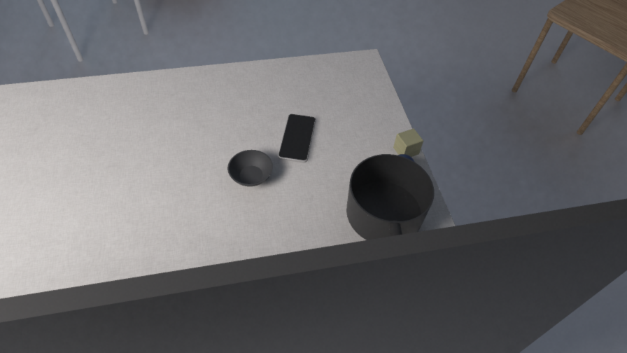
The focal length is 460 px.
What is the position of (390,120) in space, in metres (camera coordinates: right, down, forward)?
(0.194, -0.141, 1.173)

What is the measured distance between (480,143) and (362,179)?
1.37 metres

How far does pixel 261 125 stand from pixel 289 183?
0.19 metres

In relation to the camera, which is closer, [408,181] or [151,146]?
[408,181]

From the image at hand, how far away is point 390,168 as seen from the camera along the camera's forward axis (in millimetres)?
1012

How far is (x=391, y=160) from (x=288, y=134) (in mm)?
270

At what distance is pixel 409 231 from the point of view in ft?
3.03

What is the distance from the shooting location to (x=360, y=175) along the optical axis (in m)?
1.00

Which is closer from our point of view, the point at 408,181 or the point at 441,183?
the point at 408,181

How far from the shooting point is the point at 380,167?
3.310 feet

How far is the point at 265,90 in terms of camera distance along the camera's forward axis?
122.4 cm

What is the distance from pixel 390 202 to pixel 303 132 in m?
0.27

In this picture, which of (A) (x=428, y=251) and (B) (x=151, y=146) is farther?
(B) (x=151, y=146)

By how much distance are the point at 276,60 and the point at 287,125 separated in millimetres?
259

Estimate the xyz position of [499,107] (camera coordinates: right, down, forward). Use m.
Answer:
(0.945, -0.349, 2.350)

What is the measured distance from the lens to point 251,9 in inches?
109.34

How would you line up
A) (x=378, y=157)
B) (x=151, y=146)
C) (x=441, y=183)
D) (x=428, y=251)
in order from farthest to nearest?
(x=441, y=183), (x=151, y=146), (x=378, y=157), (x=428, y=251)

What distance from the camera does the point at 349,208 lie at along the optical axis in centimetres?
95.7

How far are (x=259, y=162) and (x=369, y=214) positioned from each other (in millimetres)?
308

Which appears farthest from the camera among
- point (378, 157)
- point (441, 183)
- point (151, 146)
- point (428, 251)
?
point (441, 183)

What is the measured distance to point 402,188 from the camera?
1.04 meters

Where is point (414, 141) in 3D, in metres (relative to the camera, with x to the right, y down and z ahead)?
(0.233, -0.081, 1.066)

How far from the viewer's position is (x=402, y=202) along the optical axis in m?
1.02
